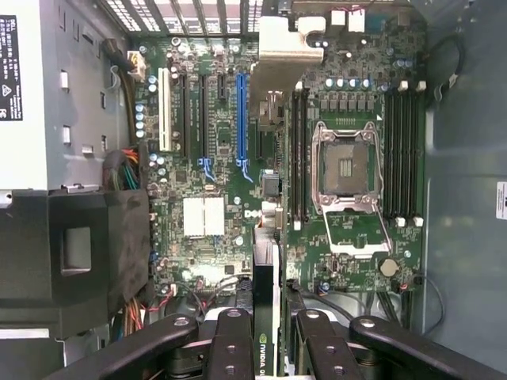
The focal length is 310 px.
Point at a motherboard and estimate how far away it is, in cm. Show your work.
Location: (352, 132)
Edge pixels: (149, 158), (422, 152)
Span in pixels = √((422 - 149)² + (158 - 152)²) = 273 px
Physical span ≈ 30.4 cm
Depth = focal length · physical span / span in pixels = 310 · 30.4 / 273 = 34.5 cm
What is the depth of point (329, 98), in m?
0.344
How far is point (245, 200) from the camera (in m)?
0.348
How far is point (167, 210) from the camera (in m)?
0.345
